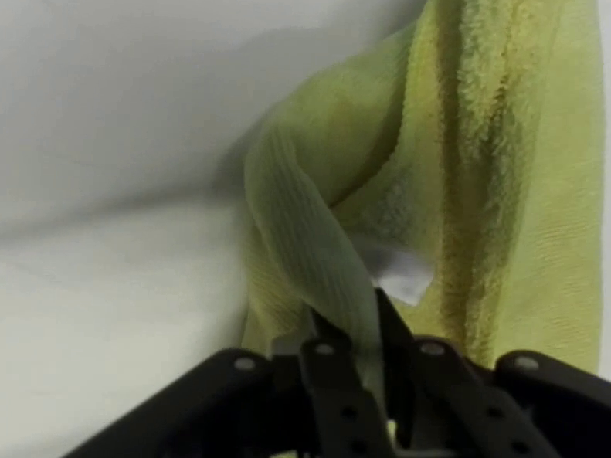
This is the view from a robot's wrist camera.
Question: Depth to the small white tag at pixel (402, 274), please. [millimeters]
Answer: 199

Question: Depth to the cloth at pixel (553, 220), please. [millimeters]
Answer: 209

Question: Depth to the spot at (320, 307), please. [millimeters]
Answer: 150

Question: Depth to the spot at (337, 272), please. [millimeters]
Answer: 153

